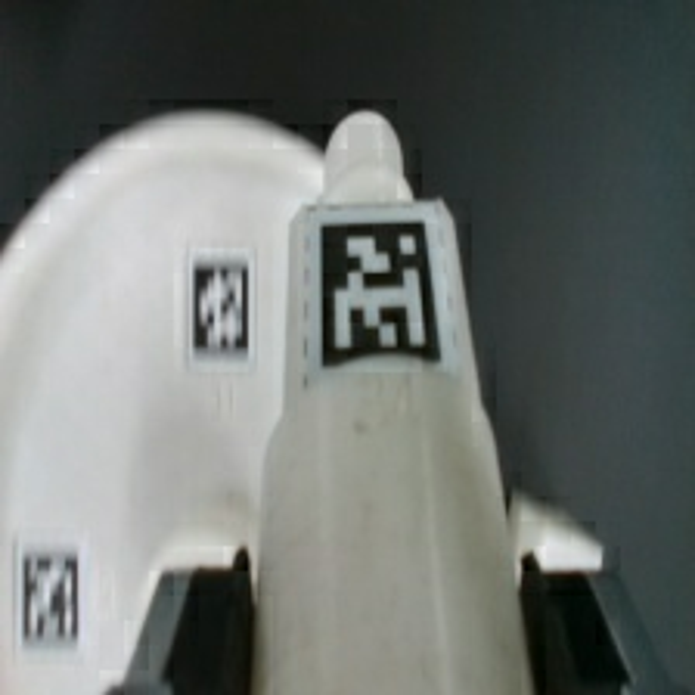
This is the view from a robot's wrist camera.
Operator: 43 cm — is the surface at (184, 240) closer than that to the camera?
Robot: yep
Operator: camera to the surface at (653, 203) distance pls
Robot: Maybe 19.0 cm.
Operator: Distance of the surface at (156, 550) from the lens?
Robot: Approximately 18.2 cm.
Operator: the depth at the surface at (7, 218)?
Robot: Approximately 18.2 cm.
